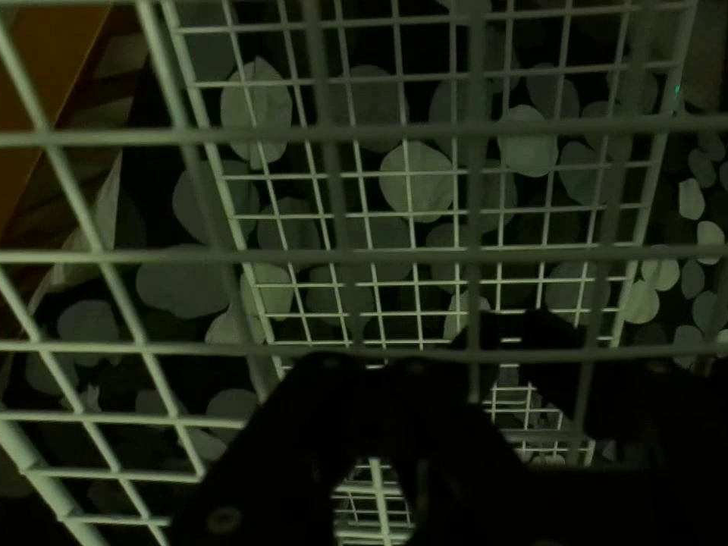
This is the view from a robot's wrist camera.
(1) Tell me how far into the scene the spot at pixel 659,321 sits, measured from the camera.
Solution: Estimated at 67.5 centimetres.
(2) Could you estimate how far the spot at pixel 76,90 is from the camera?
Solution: Its depth is about 54.8 centimetres.
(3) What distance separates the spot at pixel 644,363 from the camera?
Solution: Close to 12.6 centimetres.
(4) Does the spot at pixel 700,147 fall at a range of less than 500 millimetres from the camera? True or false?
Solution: False
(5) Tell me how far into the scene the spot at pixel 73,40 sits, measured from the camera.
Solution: Depth: 51.4 centimetres.
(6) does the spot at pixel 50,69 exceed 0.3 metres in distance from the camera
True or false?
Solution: True
